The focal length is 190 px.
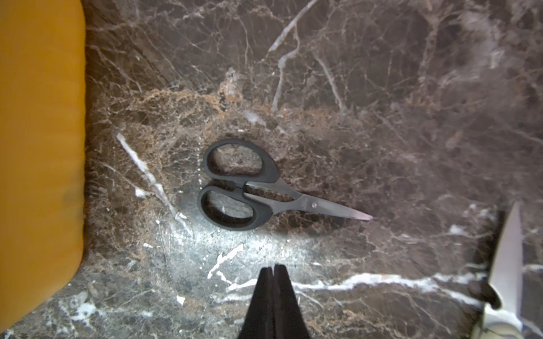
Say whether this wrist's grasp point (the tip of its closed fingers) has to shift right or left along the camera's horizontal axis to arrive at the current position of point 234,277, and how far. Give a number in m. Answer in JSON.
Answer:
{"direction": "left", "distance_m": 0.026}

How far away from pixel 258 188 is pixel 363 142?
75 millimetres

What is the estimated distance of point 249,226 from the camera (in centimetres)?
13.6

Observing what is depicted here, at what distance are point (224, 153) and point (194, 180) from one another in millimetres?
29

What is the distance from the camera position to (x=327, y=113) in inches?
4.85

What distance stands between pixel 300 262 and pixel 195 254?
7.8cm

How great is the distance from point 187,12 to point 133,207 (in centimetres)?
13.3

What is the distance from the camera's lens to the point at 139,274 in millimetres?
149

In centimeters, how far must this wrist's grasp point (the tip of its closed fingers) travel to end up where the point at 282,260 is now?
4.5

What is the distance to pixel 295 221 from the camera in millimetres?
133

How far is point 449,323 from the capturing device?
0.438 ft

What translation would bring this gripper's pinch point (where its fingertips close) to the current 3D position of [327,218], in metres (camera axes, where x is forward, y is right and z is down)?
(0.036, 0.039, -0.019)

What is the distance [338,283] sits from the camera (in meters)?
0.14

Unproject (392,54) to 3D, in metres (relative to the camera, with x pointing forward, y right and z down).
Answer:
(0.116, 0.075, -0.066)

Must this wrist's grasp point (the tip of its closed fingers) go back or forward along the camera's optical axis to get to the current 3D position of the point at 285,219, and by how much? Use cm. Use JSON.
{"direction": "forward", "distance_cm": 3.9}

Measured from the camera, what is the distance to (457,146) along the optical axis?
4.69 inches

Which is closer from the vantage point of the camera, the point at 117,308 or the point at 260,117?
the point at 260,117

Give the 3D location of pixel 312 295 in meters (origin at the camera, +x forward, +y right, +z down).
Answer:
(0.139, 0.032, 0.086)

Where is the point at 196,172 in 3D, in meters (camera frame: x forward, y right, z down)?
(0.135, -0.052, 0.002)

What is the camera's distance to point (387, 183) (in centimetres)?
12.5

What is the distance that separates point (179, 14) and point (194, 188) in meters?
0.11

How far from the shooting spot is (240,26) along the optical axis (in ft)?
0.40

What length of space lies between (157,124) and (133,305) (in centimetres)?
13.6

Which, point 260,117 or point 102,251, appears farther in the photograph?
point 102,251
